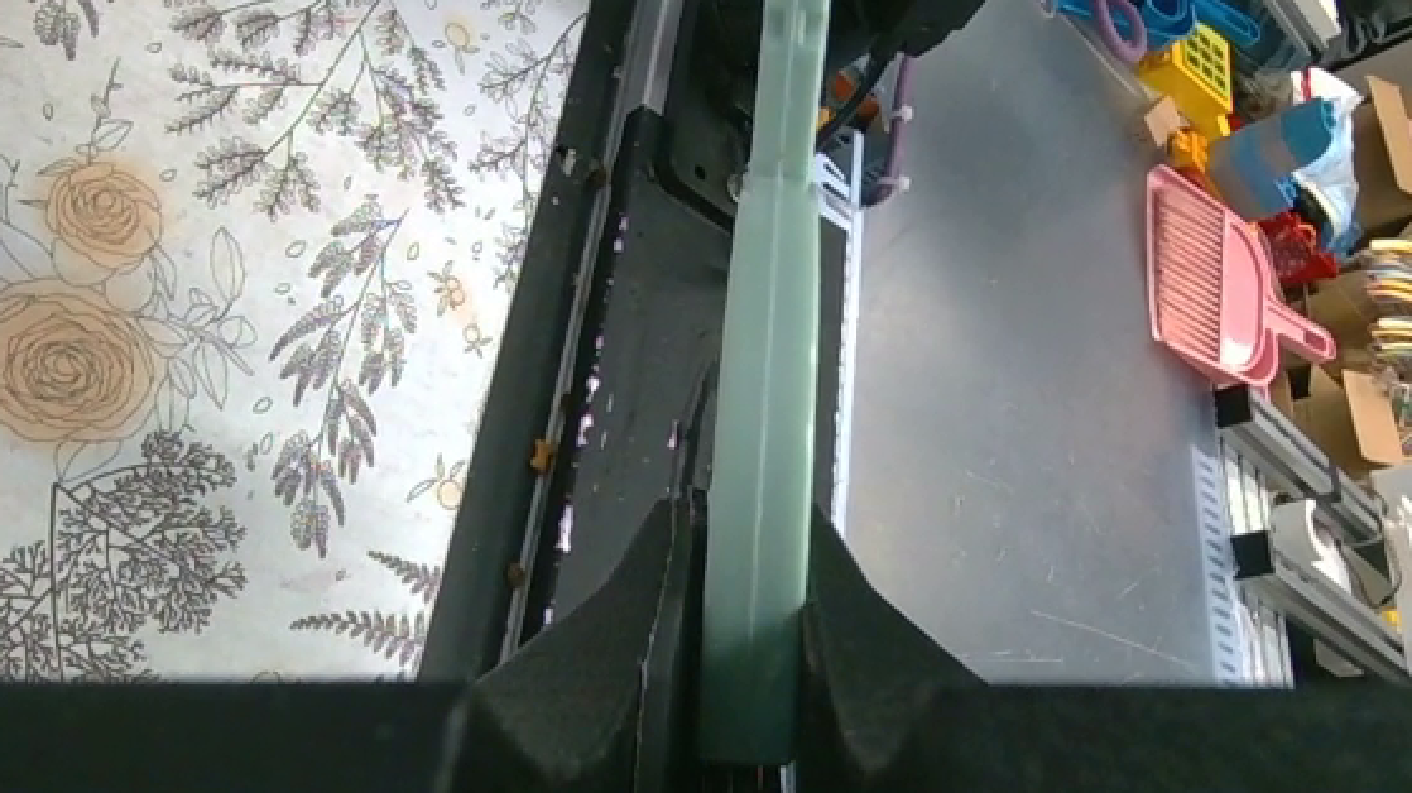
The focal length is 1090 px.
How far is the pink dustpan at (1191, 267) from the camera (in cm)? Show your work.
Actual size ≈ 15.6 cm
Opposite edges: (1147, 207), (1273, 378)
Apparent size = √((1273 - 1147)² + (378 - 207)²) = 212 px
Depth = focal length × actual size / apparent size = 1090 × 15.6 / 212 = 80.2 cm
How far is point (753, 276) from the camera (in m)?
0.122
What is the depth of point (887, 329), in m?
0.498
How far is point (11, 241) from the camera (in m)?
0.253
